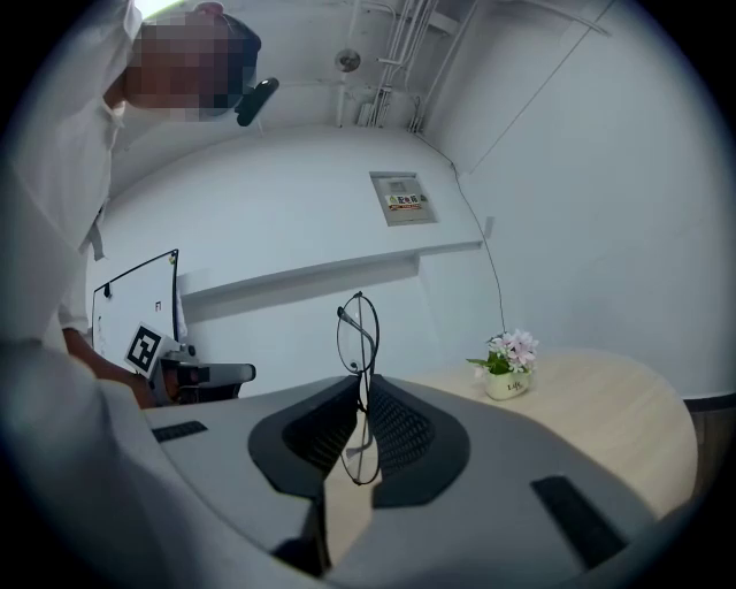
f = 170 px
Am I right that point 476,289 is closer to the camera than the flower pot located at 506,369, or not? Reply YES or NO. NO
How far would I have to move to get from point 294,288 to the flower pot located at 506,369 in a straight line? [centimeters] 116.9
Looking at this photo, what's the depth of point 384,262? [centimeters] 129.8
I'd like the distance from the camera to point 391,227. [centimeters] 120.5
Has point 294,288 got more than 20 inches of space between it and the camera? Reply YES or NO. YES
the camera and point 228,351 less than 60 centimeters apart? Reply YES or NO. NO
